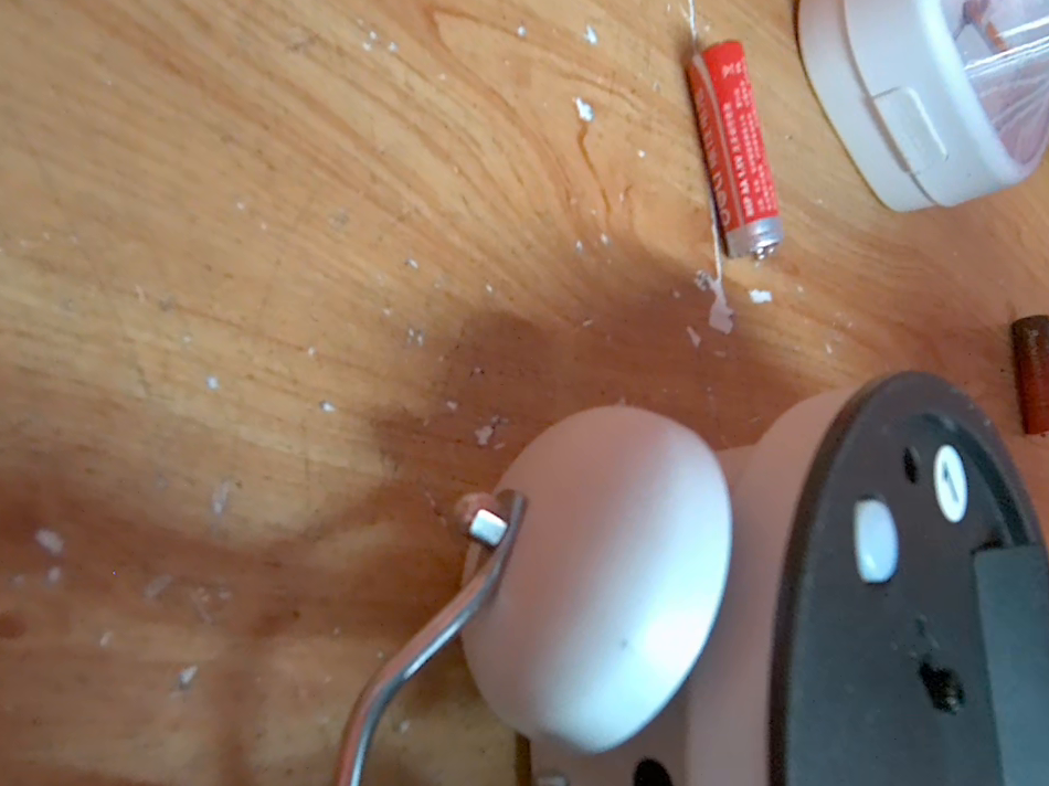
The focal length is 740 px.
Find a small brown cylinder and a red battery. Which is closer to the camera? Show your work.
Small brown cylinder: at (1036, 376), depth ~ 31.8 cm
Red battery: at (738, 150), depth ~ 18.2 cm
Comparison: 18.2 < 31.8
Closer to the camera: red battery
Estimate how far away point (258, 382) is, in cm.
11.0
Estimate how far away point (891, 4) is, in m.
0.206
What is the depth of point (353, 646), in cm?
11.5
